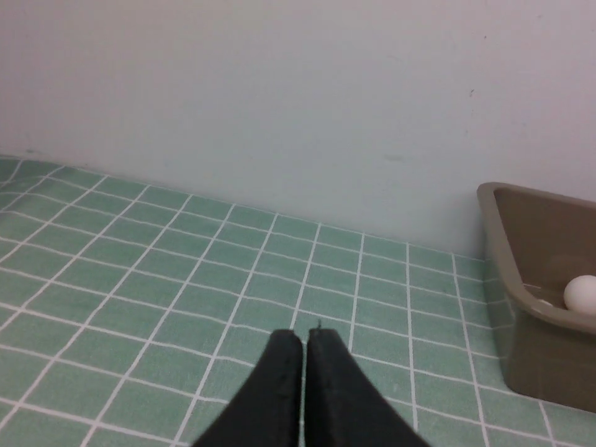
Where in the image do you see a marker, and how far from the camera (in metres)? I can't see the marker here.
Where in the image do you see the box, and how far from the camera (in metres)? <578, 372>, 0.39 m
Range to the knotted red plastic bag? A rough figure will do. I don't see any knotted red plastic bag in this image.
